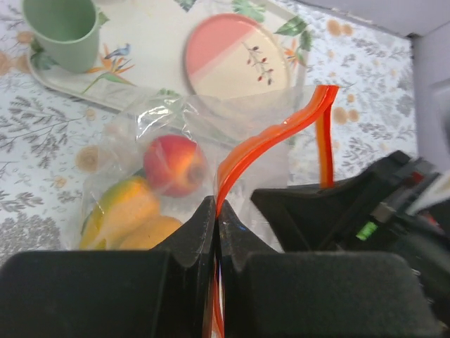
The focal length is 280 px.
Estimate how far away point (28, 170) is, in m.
0.376
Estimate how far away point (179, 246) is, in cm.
8.1
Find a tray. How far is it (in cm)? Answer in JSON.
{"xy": [144, 33], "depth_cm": 44.6}
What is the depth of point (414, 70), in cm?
72.0
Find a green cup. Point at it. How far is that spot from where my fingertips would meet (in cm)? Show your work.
Where the fingertips would meet: pixel (216, 205), depth ≈ 14.9 cm
Green cup: pixel (65, 24), depth ≈ 36.3 cm
Forward = object depth - fingertip depth = 36.3 - 14.9 = 21.4 cm
Right of the fingertips ≈ -20.4 cm
Down from the fingertips ≈ -21.3 cm
Distance = sqrt(forward^2 + right^2 + down^2) = sqrt(21.4^2 + (-20.4)^2 + (-21.3)^2) = 36.4 cm
